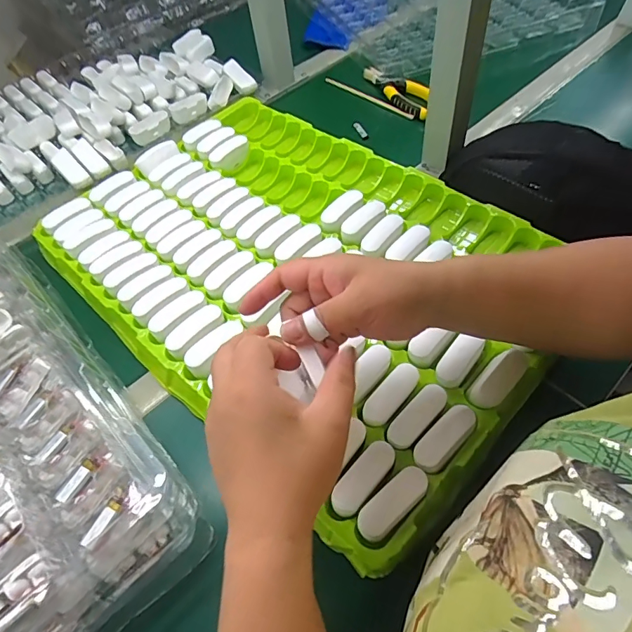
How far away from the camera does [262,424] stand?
0.851ft

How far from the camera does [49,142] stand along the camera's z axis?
66.4cm

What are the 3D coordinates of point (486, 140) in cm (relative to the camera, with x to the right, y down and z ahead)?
(20.9, -21.4, 54.9)

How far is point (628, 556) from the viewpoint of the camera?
0.712ft

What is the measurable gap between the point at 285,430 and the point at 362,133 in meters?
0.541

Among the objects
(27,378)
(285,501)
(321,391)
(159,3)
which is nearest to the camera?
(285,501)

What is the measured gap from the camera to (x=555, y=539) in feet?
0.787

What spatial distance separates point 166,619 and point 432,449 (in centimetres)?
24.8

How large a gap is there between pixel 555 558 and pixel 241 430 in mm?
181

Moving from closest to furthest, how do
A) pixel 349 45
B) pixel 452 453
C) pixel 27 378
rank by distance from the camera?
pixel 452 453
pixel 27 378
pixel 349 45

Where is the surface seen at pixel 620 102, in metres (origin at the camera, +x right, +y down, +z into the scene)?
(0.480, -0.337, 0.710)

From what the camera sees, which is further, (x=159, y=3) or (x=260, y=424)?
(x=159, y=3)

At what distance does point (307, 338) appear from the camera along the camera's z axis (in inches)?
12.25

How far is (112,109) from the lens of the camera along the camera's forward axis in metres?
0.673

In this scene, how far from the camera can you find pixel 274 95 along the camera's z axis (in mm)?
738

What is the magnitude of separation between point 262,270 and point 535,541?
1.130 feet

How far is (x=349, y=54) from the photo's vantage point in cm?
75.2

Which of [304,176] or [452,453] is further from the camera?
[304,176]

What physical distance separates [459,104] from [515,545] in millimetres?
472

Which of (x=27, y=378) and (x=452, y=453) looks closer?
(x=452, y=453)

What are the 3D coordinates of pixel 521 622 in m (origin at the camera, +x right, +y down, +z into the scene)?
(0.101, 0.150, 0.221)

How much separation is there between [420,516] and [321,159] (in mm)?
499

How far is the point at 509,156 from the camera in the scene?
0.501 metres
